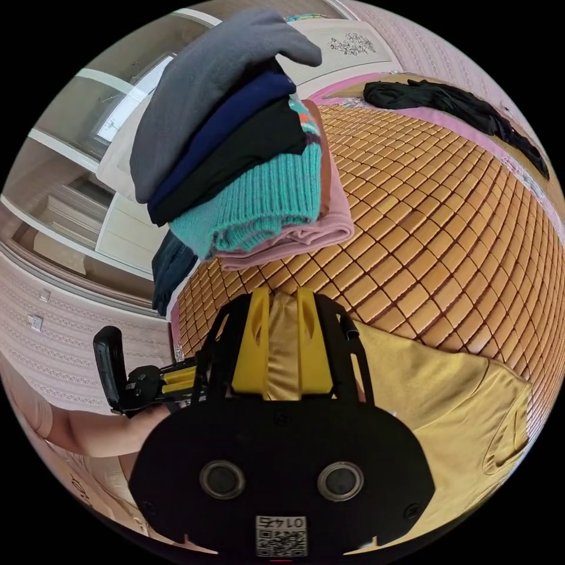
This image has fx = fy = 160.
extra depth of point (175, 253) over point (395, 412) (inches): 7.0
point (170, 249) camera depth (inches): 10.6
sensor-to-point (172, 243) distance (inches): 10.9
viewer distance to point (342, 202) (inches): 5.6
viewer distance to point (252, 424) (inches): 1.6
camera-to-point (261, 412) distance (inches): 1.8
